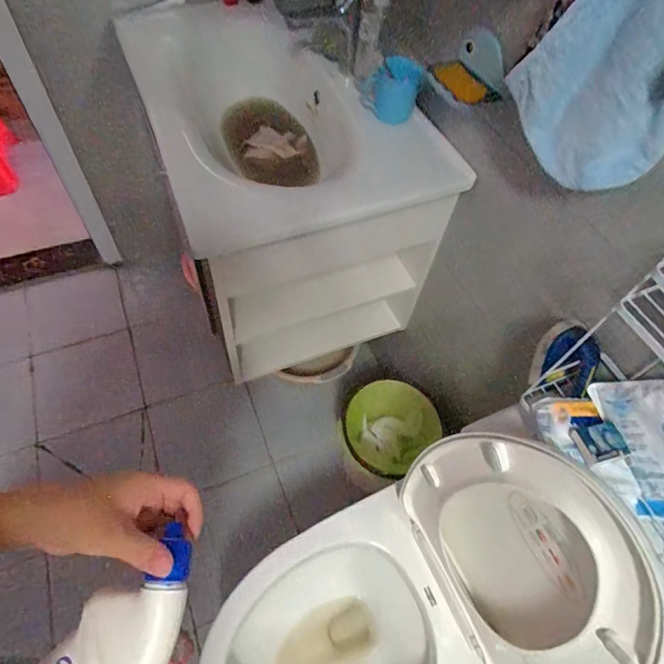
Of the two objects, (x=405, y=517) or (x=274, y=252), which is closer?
(x=274, y=252)

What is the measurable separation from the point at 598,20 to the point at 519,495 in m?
0.59

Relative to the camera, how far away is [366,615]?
1.02 meters

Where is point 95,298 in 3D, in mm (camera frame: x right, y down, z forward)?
(-823, -118, 1557)

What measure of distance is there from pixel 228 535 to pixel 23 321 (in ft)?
3.29

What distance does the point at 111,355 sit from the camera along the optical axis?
156.8 cm

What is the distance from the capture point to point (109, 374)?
156.4cm

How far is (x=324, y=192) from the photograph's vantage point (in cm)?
75.8

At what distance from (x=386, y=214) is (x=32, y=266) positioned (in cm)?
139.8

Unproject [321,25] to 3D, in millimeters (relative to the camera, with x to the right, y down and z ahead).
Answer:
(-24, -734, 1064)

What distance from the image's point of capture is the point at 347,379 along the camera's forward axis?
1.36 m

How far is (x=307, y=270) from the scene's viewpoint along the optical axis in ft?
2.91

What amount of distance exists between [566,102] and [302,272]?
0.51 meters

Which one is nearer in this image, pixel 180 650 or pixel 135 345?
pixel 180 650

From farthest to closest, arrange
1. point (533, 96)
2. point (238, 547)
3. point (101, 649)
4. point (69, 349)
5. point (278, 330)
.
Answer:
point (69, 349)
point (238, 547)
point (278, 330)
point (533, 96)
point (101, 649)

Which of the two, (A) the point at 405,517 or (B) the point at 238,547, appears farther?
(B) the point at 238,547

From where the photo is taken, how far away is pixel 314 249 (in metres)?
0.82

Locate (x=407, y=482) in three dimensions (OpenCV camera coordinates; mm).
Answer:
(135, 271, 825)

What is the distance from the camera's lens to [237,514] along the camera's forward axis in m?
1.32

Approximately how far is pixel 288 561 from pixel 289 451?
0.54m

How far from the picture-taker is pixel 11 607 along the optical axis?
0.88 metres

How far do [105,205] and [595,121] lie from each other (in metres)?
0.71

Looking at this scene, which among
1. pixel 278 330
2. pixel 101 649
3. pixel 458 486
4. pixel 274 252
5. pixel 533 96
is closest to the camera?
pixel 101 649
